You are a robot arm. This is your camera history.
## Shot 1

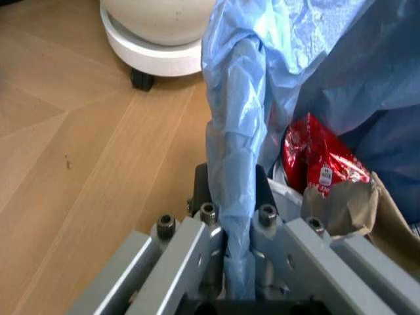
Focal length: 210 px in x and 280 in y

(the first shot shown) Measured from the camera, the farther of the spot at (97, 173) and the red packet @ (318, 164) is the spot at (97, 173).
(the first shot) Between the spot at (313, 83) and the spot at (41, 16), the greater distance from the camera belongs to the spot at (41, 16).
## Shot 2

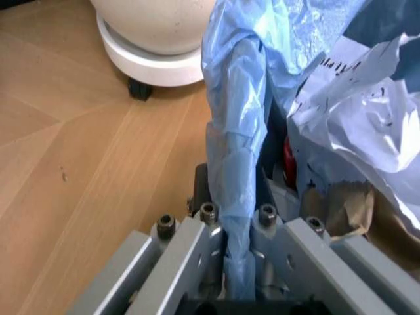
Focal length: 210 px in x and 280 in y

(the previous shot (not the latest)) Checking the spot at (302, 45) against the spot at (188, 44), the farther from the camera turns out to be the spot at (188, 44).
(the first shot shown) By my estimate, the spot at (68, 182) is 47.6 centimeters from the camera.
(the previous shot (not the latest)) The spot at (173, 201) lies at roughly 46.0 centimeters from the camera.
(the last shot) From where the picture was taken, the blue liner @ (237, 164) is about 8.3 centimeters away.
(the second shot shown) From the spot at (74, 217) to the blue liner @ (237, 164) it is 47.5 centimeters.
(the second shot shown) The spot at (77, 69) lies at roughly 59.9 centimeters from the camera.
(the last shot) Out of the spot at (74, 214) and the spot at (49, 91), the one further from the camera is the spot at (49, 91).
